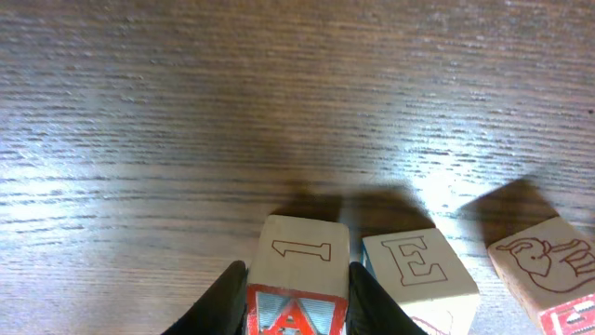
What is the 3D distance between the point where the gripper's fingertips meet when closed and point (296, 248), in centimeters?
0.9

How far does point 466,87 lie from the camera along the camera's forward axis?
8.9 centimetres

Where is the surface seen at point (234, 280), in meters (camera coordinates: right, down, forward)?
(-0.016, 0.030, 0.079)

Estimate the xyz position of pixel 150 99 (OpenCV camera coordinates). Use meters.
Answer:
(-0.041, -0.019, 0.086)

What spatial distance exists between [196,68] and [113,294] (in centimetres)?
10.7

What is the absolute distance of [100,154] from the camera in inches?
3.69

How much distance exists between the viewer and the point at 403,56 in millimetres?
83

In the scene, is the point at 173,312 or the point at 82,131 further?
the point at 173,312

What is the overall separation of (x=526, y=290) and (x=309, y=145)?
0.308 ft

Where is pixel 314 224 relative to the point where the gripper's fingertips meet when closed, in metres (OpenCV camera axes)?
(0.007, -0.015, 0.010)

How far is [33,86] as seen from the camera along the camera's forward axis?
8.2cm

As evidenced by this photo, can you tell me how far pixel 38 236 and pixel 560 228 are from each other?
7.72 inches

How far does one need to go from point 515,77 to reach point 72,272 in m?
0.172

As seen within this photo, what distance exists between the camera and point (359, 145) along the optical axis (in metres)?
0.098

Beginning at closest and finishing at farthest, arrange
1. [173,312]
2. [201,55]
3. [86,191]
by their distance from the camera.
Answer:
1. [201,55]
2. [86,191]
3. [173,312]

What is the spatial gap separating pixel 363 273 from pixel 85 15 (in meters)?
0.098

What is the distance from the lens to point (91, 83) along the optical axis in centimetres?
8.2

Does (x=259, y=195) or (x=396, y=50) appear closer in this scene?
(x=396, y=50)

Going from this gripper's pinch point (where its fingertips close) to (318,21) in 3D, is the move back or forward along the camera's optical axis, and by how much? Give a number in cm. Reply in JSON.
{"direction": "back", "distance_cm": 1.7}

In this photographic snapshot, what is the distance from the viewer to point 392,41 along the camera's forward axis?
3.19 inches

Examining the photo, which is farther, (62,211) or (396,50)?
(62,211)

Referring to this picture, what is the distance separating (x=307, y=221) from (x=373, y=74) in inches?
2.07

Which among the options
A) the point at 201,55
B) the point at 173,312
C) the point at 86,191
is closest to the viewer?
the point at 201,55

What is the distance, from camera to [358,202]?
0.110m

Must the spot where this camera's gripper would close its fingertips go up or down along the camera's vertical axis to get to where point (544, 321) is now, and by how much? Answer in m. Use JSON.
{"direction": "down", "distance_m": 0.018}

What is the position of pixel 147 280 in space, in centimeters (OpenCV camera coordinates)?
(-6.2, 4.8, 12.5)

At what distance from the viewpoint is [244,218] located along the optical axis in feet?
0.362
